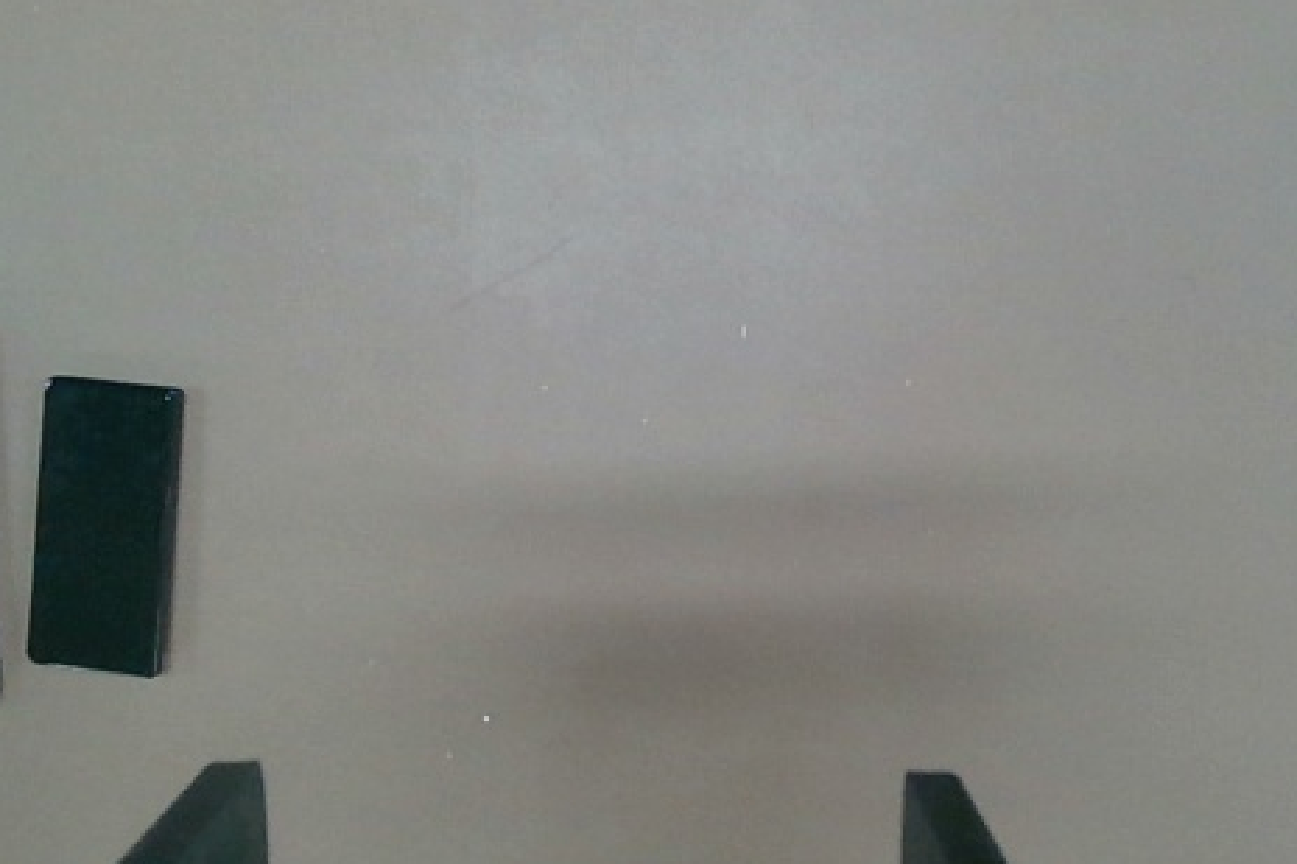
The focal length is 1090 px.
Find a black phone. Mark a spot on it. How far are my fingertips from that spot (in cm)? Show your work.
Where the fingertips would meet: at (595, 795), depth ≈ 16.4 cm
Black phone: at (110, 459), depth ≈ 56.7 cm
Forward = object depth - fingertip depth = 56.7 - 16.4 = 40.3 cm
Right of the fingertips ≈ -28.3 cm
Down from the fingertips ≈ -2.9 cm
Total distance = sqrt(forward^2 + right^2 + down^2) = sqrt(40.3^2 + (-28.3)^2 + (-2.9)^2) = 49.3 cm
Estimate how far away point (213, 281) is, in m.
0.568
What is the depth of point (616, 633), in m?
0.581
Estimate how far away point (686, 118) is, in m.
0.555
